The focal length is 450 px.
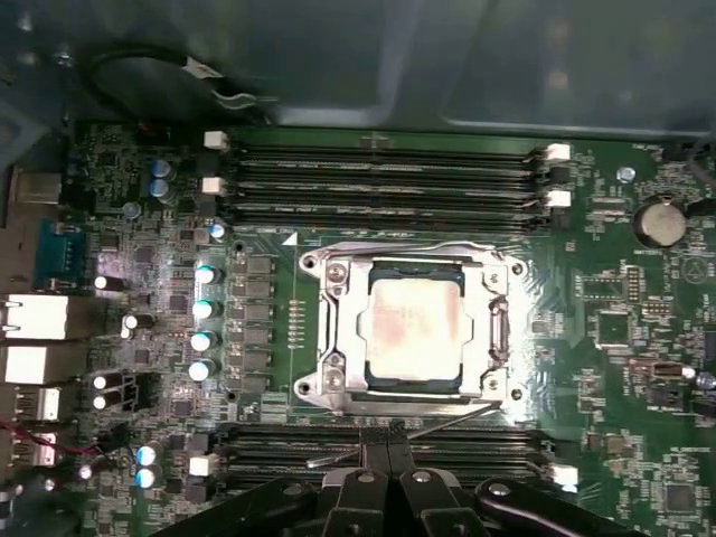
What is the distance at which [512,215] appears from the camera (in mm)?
202

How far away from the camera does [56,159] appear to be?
0.193m

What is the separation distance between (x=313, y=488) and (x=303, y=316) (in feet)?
0.325

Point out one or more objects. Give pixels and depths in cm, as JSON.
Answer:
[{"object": "silvery cpu cover", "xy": [337, 326], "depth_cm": 19.4}]

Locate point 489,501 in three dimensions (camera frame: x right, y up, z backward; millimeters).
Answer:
(31, -53, -103)

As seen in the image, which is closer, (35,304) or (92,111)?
(35,304)

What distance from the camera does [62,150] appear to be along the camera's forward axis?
0.647 feet

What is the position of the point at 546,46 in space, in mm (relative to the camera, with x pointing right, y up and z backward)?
(62, 74, -143)

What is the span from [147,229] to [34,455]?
0.334 feet

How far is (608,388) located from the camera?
19.9 centimetres

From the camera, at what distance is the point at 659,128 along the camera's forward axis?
0.200m

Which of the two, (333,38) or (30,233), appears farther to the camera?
(30,233)

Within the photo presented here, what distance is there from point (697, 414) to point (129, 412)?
0.819 ft

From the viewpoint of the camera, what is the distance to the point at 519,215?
0.663ft

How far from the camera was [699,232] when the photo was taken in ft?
0.676

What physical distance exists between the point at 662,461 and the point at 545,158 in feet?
0.477

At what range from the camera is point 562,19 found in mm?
129

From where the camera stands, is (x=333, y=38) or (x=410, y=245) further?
(x=410, y=245)
